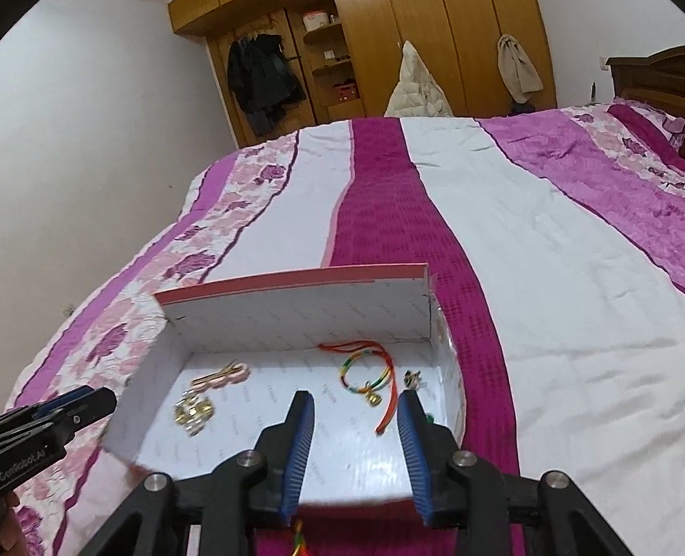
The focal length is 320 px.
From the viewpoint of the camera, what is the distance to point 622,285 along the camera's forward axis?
0.254 meters

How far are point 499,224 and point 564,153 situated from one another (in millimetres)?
635

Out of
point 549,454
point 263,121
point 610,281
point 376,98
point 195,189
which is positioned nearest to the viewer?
point 549,454

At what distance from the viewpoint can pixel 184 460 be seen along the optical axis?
0.208 metres

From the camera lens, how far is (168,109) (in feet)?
6.639

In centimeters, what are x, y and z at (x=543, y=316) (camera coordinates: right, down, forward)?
(18.7, 3.1, 25.1)

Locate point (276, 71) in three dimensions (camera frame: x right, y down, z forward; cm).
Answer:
(-61.1, -192.0, 243.2)

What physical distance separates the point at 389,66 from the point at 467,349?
2.441 metres

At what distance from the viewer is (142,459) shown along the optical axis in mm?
212

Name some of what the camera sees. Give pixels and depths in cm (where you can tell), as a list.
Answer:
- bracelet [368, 379]
- box [301, 317]: 28.0 cm
- wardrobe [405, 28]

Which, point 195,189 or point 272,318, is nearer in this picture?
point 272,318

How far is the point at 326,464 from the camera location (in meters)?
0.190

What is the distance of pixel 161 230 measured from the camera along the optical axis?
1.967 metres

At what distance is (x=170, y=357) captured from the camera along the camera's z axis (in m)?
0.298

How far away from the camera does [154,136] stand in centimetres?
189.4

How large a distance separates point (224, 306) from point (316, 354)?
3.84 inches

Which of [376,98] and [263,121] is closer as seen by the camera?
[376,98]

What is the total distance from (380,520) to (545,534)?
0.138m
